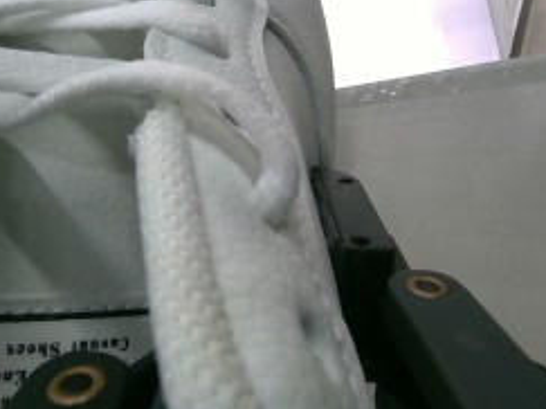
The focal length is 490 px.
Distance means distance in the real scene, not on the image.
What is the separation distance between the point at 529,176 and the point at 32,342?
0.231 m

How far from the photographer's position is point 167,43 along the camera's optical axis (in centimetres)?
8.3

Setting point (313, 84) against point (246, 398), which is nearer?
point (246, 398)

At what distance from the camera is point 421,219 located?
252 millimetres

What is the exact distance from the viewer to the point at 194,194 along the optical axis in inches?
2.63

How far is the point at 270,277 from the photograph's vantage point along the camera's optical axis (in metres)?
0.062

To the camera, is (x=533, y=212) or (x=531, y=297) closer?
(x=531, y=297)

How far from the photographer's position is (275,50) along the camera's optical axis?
104 mm

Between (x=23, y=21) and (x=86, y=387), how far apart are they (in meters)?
0.065

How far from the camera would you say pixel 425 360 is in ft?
0.205

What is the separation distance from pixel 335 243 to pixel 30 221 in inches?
2.27

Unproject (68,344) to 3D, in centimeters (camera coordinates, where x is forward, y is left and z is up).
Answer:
(8.9, 3.7, -2.5)

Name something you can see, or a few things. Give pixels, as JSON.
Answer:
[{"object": "white lace-up sneaker", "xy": [122, 77]}]

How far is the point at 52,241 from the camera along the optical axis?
9.2 cm

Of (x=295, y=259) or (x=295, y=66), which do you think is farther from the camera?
(x=295, y=66)

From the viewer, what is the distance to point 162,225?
6.3 centimetres

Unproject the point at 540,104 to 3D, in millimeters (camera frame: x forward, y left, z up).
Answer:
(276, -151, 57)

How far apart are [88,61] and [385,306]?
0.203ft
